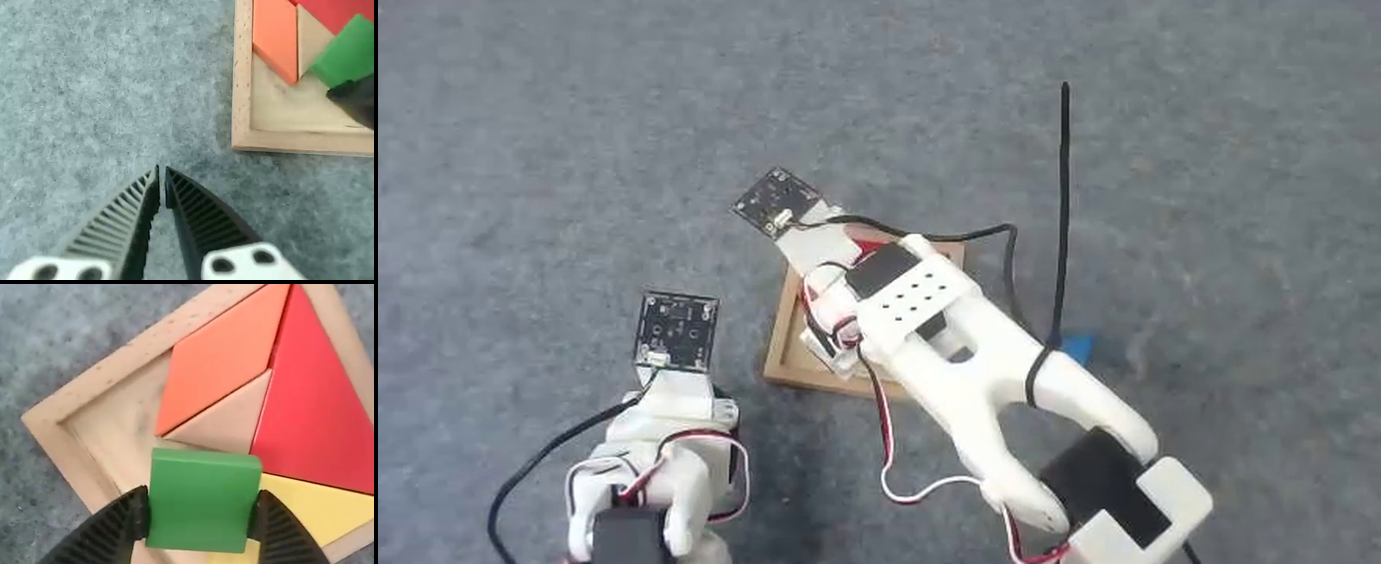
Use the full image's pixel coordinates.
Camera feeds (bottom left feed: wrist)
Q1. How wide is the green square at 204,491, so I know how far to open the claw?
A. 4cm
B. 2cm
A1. A.

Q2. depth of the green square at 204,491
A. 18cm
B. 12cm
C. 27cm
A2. B.

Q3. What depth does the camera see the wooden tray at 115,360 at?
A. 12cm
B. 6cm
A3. A.

